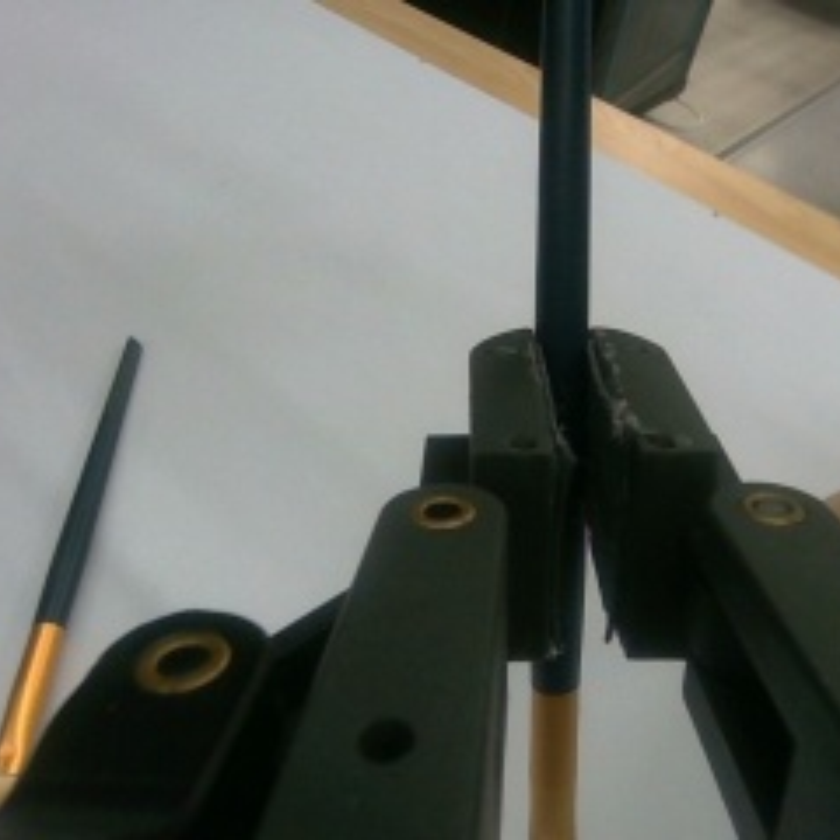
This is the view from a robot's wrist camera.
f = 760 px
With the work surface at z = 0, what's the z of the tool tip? The fingertips are 4.3in off the work surface.
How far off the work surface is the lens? The camera is 7.6in above the work surface.
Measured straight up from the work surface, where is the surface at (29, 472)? The surface at (29, 472) is 0.0in above the work surface.
